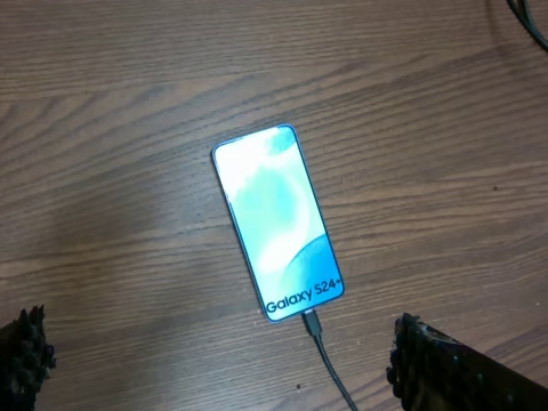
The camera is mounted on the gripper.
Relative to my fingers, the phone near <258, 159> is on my right.
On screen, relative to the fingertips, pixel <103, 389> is lower.
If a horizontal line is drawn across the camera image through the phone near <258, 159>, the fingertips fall below it.
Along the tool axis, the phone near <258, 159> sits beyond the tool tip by 0.23 m.
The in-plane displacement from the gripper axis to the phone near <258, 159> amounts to 0.03 m to the right and 0.03 m down.
